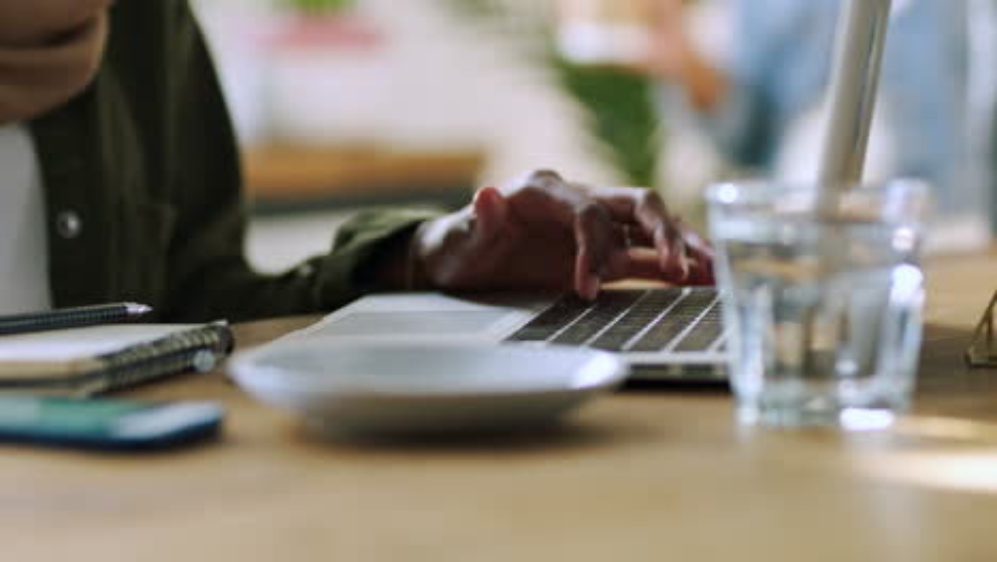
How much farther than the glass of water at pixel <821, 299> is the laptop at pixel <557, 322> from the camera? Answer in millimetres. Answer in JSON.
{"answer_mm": 219}

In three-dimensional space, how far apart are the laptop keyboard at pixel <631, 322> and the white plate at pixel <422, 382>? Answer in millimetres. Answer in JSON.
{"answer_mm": 219}

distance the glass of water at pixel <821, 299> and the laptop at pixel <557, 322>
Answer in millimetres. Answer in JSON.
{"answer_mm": 239}

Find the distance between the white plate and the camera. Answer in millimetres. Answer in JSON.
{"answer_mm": 918}

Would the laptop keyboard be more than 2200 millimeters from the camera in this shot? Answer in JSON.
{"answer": false}

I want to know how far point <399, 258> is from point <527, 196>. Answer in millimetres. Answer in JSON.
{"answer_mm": 117}

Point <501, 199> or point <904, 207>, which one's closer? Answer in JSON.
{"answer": "point <904, 207>"}

